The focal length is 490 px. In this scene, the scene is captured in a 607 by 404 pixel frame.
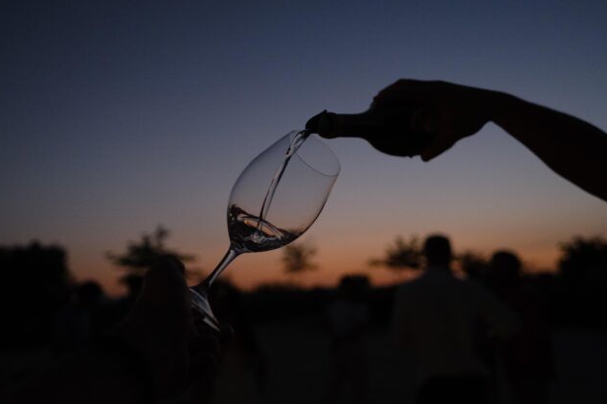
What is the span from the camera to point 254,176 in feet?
4.35

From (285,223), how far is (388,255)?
5276 cm

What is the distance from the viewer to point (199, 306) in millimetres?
1177

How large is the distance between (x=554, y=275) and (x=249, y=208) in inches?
1140

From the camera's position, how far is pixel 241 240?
1391 mm

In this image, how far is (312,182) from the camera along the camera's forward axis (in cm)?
136

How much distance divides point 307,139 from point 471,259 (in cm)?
5462

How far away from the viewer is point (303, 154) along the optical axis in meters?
1.37

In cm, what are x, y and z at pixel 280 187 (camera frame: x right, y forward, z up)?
(-6, 133, 4)

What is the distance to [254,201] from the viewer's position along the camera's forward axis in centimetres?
133

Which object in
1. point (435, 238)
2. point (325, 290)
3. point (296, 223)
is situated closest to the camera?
point (296, 223)

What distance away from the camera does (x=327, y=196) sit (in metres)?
1.41

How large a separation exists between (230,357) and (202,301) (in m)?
5.42

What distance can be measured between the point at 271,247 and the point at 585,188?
867 mm

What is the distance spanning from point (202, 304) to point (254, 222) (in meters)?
0.27

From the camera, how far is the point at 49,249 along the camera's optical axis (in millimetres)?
41266

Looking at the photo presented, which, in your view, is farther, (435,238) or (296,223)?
(435,238)

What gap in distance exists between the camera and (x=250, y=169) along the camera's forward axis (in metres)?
1.33

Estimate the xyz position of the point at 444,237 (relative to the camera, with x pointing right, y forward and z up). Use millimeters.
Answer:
(1430, 5062, -363)

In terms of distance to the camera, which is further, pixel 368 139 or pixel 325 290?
pixel 325 290

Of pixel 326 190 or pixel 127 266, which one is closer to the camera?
pixel 326 190

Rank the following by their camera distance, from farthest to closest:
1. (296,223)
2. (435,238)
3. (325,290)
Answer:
1. (325,290)
2. (435,238)
3. (296,223)

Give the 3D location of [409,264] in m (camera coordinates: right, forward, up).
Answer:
(10.91, 51.27, -6.48)
